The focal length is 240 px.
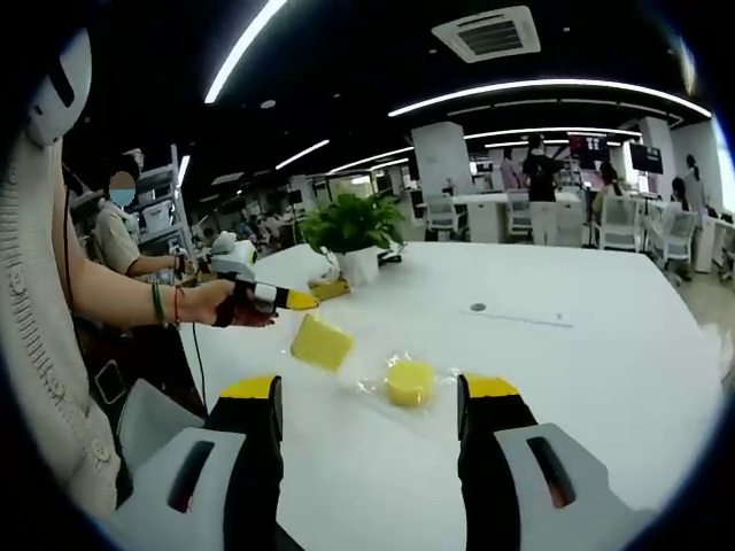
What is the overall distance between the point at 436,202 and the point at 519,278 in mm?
2998

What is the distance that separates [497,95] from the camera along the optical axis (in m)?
3.345

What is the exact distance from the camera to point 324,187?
17.812 feet

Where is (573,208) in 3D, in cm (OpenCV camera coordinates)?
(243.4, -74.8, 205.3)

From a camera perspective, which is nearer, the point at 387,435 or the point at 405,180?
the point at 387,435

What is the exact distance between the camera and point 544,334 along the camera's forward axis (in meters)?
0.389

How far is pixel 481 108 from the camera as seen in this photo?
397.5 cm

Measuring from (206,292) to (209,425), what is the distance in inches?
12.19

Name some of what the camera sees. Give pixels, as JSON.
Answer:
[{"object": "desk", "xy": [597, 367]}]

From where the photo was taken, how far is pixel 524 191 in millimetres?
2435

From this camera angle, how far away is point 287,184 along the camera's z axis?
17.523 ft

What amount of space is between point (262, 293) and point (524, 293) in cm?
62.0

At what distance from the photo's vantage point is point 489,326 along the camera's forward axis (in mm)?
476

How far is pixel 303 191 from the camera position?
17.886ft

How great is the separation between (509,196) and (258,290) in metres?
3.161

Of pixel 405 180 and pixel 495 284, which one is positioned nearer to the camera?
pixel 495 284

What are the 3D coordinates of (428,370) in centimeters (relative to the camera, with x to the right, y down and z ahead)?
(9.4, 15.5, 35.1)

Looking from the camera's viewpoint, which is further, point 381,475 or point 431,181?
point 431,181
